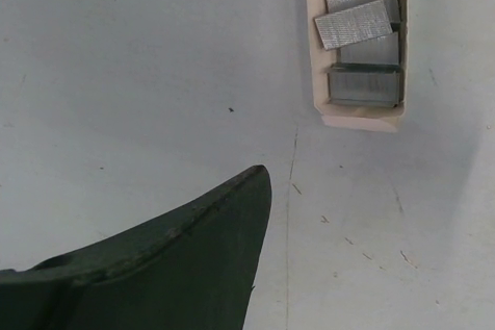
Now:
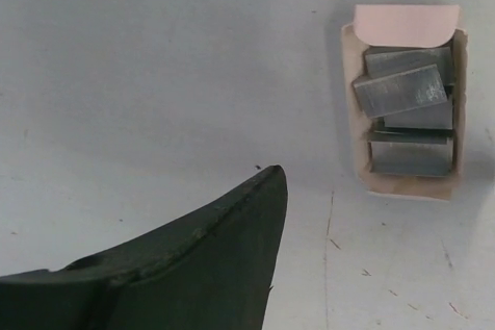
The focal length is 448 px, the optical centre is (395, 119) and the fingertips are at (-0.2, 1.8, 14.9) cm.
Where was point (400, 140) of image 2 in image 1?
[354, 72]
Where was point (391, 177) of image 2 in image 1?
[346, 109]
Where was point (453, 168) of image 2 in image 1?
[400, 100]
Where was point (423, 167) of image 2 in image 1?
[374, 99]
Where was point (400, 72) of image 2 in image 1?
[354, 7]
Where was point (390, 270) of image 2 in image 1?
[346, 215]
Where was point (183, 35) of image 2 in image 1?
out of view
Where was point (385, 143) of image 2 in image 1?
[341, 74]
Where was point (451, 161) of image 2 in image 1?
[398, 94]
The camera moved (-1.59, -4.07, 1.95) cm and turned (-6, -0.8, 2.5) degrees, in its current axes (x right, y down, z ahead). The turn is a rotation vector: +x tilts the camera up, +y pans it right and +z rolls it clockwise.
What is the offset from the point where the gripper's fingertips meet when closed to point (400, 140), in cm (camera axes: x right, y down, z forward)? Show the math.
In image 1: (354, 72)
Lens distortion: small
Corrected for the turn = (354, 72) rotated by (6, 0.8, -2.5) degrees = (357, 26)
Parallax in y = 26 - 140 = -114 px
Pixels from centre = 26 - 119 = -93 px
Depth = (focal length × move down - pixels from centre × move ahead) / parallax = (448 × (-4.07) - (-93) × 1.95) / (-114) = (-1823.36 - (-181.35)) / (-114) = -1642.01 / (-114) = 14.4 cm
Right of the camera = (x - centre x) × depth / focal length = (400 - 395) × 14.4 / 448 = 0.2 cm
Down from the camera = (y - centre y) × depth / focal length = (140 - 119) × 14.4 / 448 = 0.7 cm
Offset = (right, down, depth) - fingertips = (0.2, 0.7, 14.4) - (-0.2, 1.8, 14.9) = (0.4, -1.1, -0.5) cm
Would closing now pinch that exact spot? maybe
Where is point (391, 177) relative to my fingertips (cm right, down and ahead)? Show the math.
In image 1: (346, 109)
Lens distortion: small
Corrected for the turn = (346, 109) rotated by (6, 0.8, -2.5) degrees = (351, 64)
Parallax in y = 64 - 177 = -113 px
Pixels from centre = 64 - 119 = -55 px
Depth = (focal length × move down - pixels from centre × move ahead) / parallax = (448 × (-4.07) - (-55) × 1.95) / (-113) = (-1823.36 - (-107.25)) / (-113) = -1716.11 / (-113) = 15.2 cm
Right of the camera = (x - centre x) × depth / focal length = (391 - 395) × 15.2 / 448 = -0.1 cm
Down from the camera = (y - centre y) × depth / focal length = (177 - 119) × 15.2 / 448 = 2.0 cm
Offset = (right, down, depth) - fingertips = (-0.1, 2.0, 15.2) - (-0.2, 1.8, 14.9) = (0.1, 0.2, 0.3) cm
Would closing now pinch that exact spot? yes
